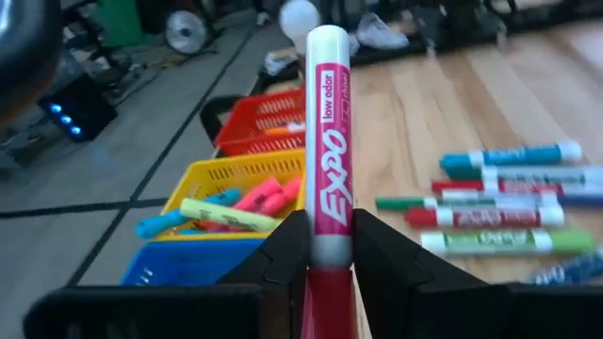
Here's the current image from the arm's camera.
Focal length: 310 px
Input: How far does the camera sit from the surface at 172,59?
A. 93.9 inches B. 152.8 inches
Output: B. 152.8 inches
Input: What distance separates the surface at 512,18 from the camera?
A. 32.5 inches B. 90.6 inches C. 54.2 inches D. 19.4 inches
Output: D. 19.4 inches
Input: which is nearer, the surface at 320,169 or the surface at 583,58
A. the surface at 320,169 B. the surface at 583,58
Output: A. the surface at 320,169
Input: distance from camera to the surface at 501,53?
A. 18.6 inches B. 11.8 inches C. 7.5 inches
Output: A. 18.6 inches
